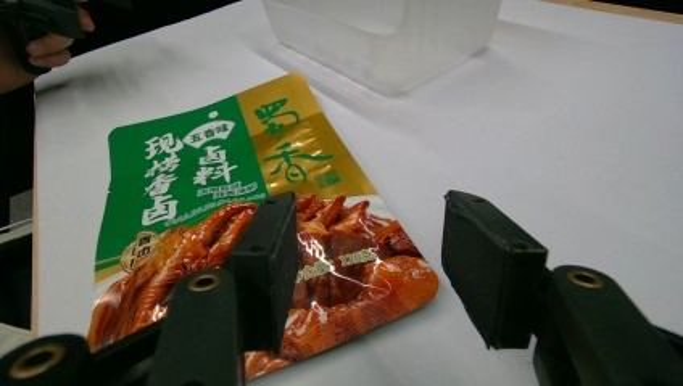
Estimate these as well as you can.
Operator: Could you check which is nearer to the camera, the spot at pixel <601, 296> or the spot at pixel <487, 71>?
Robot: spot at pixel <601, 296>
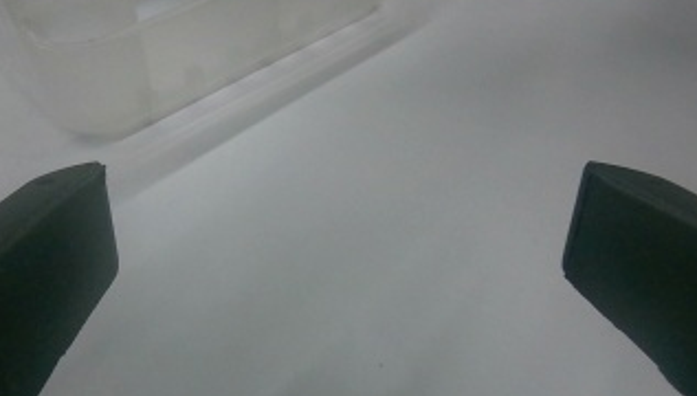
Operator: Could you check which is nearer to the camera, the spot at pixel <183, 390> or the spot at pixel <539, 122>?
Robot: spot at pixel <183, 390>
